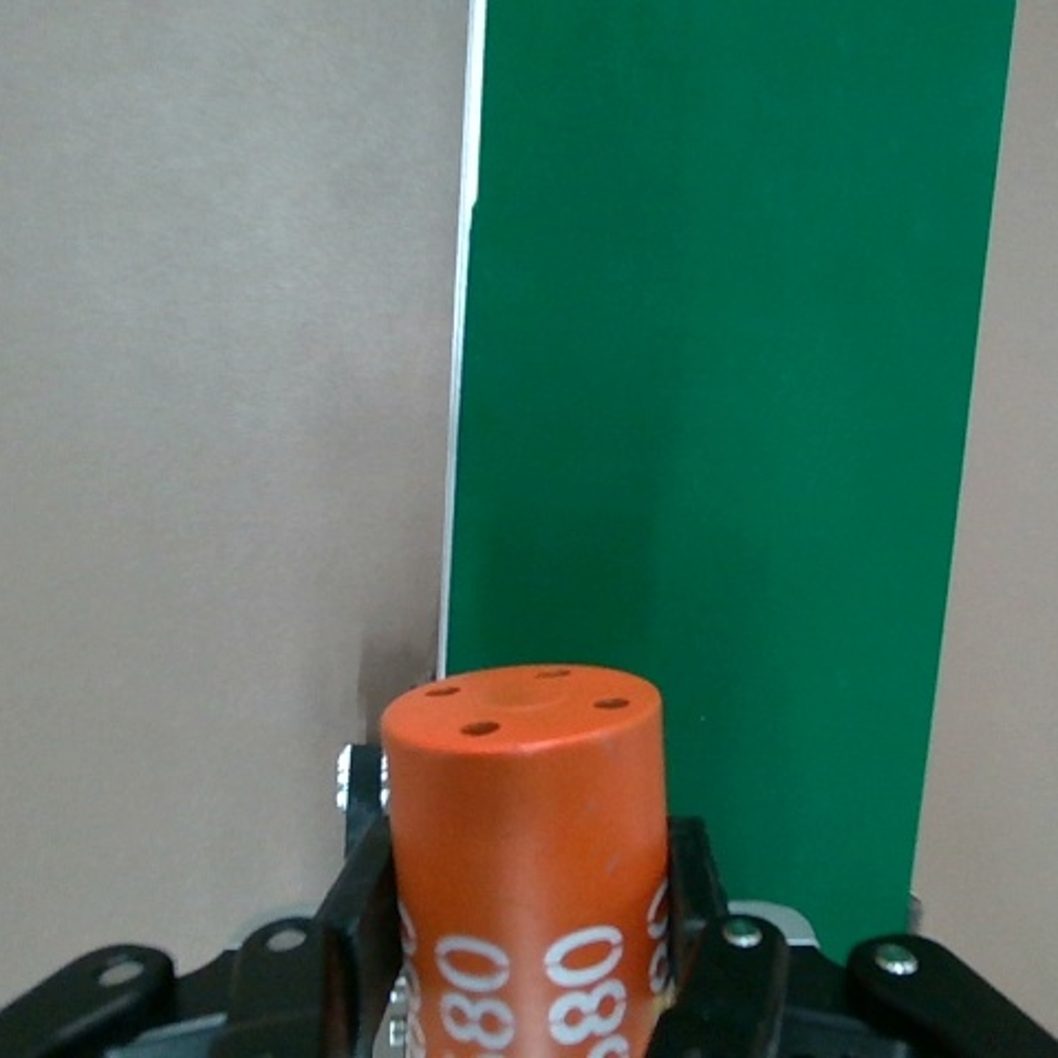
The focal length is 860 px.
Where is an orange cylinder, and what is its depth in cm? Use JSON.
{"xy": [530, 838], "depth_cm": 11.8}
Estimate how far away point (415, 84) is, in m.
0.27
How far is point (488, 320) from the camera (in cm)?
21.4
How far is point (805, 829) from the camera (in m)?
0.25
